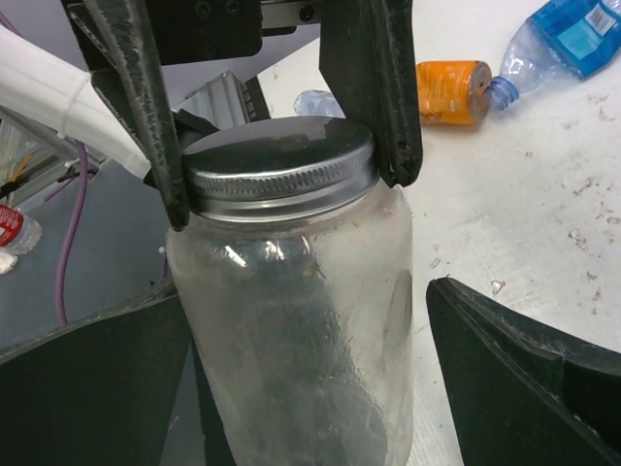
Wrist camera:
depth of point (330, 121):
4.8 inches.
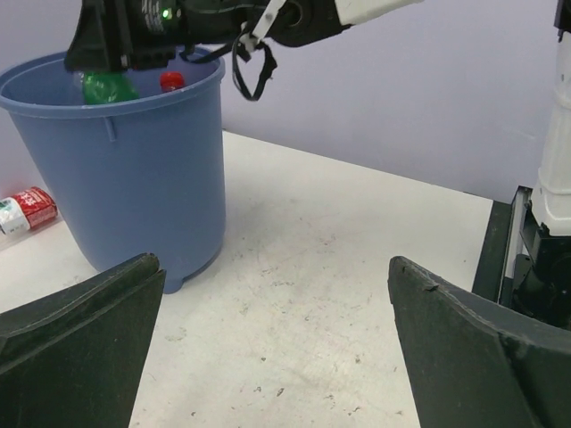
depth of point (404, 249):
23.5 inches.
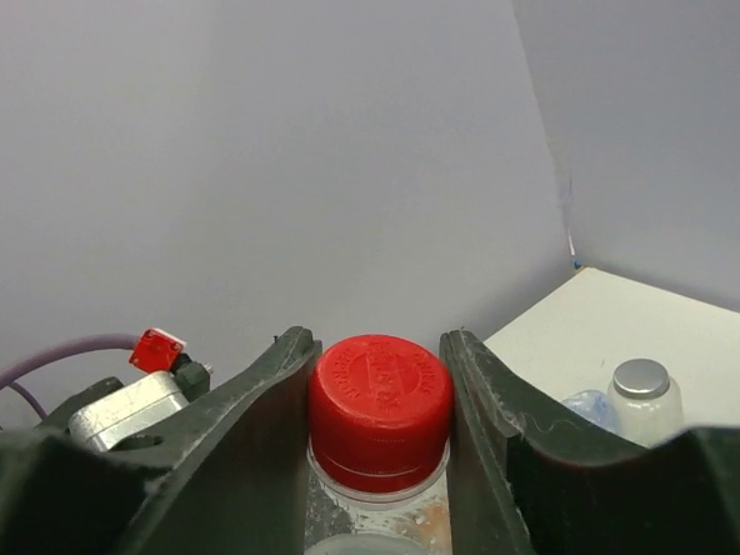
depth of point (600, 165):
33.4 inches.
